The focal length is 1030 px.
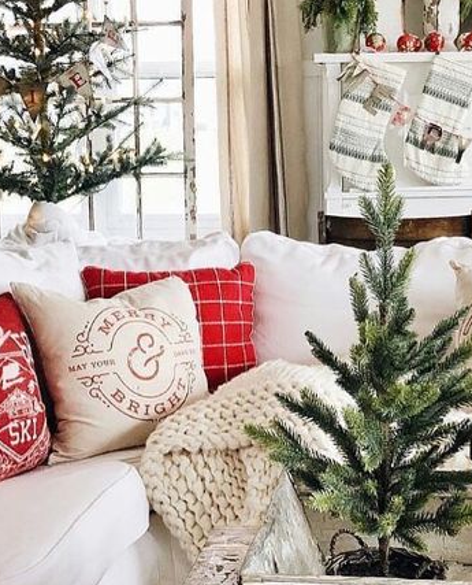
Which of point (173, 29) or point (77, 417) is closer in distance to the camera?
point (77, 417)

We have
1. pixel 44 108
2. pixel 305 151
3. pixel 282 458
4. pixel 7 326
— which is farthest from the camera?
pixel 305 151

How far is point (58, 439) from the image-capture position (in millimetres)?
2160

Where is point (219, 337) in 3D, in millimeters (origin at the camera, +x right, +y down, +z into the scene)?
(-37, 105, 2406)

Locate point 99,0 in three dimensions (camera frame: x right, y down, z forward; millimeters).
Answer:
(-614, -1315, 4749)

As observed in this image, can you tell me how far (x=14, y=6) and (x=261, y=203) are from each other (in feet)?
4.36

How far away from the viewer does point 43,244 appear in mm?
2663

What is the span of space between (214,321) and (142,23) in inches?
106

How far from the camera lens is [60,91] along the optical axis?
12.9 ft

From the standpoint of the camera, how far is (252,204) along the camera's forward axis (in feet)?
14.9

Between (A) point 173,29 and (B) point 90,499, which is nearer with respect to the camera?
(B) point 90,499

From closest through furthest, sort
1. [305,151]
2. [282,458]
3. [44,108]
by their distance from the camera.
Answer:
1. [282,458]
2. [44,108]
3. [305,151]

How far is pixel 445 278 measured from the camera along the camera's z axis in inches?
97.9

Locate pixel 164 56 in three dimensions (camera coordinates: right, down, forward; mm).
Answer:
(-322, -1075, 4785)

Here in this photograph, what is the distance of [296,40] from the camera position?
457cm

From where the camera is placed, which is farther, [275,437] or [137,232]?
[137,232]

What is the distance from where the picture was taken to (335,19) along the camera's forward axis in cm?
401

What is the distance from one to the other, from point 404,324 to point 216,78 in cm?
365

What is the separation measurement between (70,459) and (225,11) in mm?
2886

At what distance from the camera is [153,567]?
6.58 feet

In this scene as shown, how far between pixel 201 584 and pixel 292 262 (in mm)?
1348

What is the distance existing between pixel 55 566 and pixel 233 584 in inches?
15.3

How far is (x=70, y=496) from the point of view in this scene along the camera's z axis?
1.80 metres
